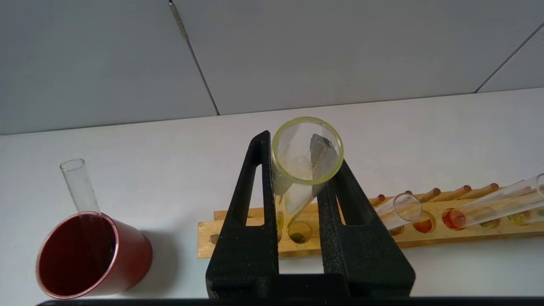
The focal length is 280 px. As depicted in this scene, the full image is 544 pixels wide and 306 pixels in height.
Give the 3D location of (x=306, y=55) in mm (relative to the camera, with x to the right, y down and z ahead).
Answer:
(45, -115, 332)

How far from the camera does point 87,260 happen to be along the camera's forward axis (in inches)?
12.73

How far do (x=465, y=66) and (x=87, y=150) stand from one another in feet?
1.88

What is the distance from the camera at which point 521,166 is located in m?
0.37

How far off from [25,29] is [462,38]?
1.570 feet

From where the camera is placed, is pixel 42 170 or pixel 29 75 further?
pixel 42 170

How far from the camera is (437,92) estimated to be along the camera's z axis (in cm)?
42.5

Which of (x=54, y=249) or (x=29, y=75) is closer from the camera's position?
(x=54, y=249)

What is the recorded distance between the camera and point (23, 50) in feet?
0.98

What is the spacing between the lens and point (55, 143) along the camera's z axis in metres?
0.45

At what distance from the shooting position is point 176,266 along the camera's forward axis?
13.61 inches

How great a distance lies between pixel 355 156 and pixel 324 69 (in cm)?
13.1

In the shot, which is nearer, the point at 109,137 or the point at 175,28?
the point at 175,28

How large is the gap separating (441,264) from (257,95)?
0.32m

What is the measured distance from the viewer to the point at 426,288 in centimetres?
31.6

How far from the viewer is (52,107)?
1.303 feet

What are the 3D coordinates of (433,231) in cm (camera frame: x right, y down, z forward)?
(15.8, 7.8, 26.2)
